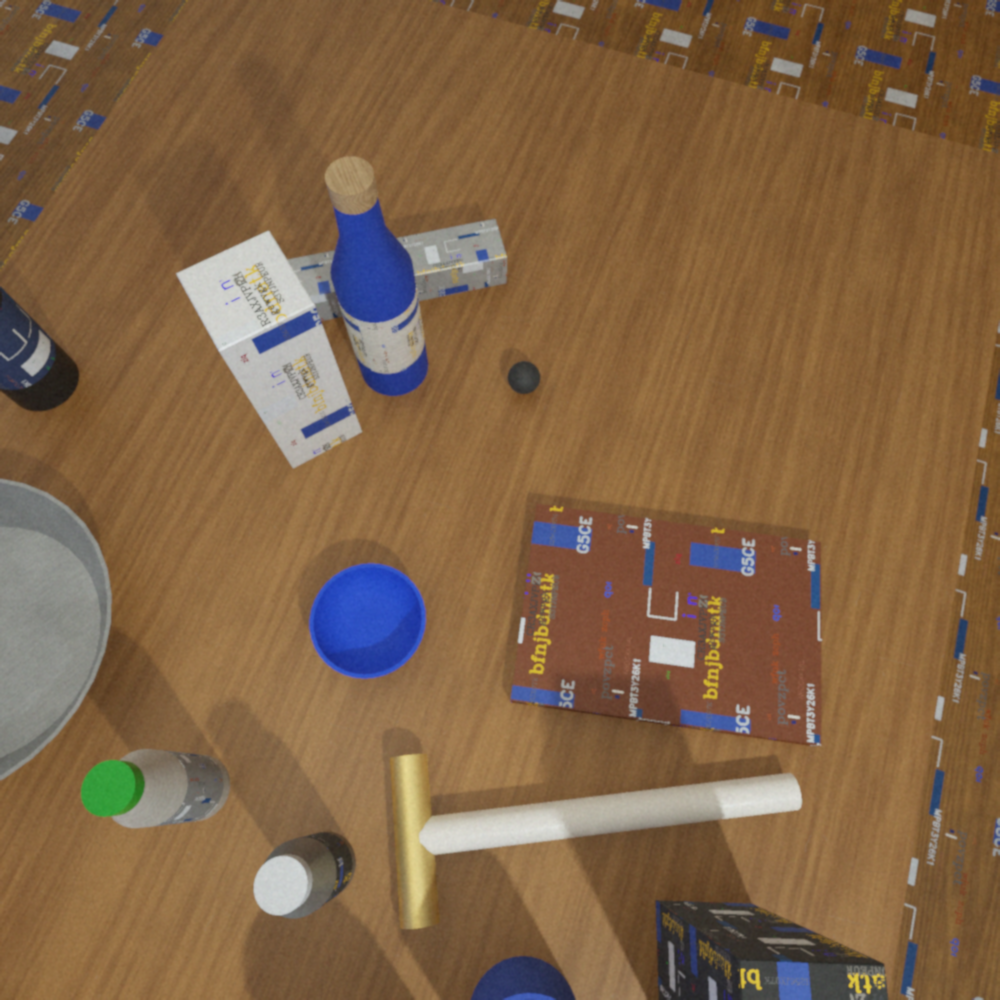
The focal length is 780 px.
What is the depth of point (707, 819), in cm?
55.3
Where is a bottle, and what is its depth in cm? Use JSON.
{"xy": [304, 874], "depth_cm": 44.4}
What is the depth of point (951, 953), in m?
1.255
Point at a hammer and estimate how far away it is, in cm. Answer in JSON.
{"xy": [550, 822], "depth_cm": 54.5}
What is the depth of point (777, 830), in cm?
56.8
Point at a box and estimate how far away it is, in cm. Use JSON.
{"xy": [274, 345], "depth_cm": 50.8}
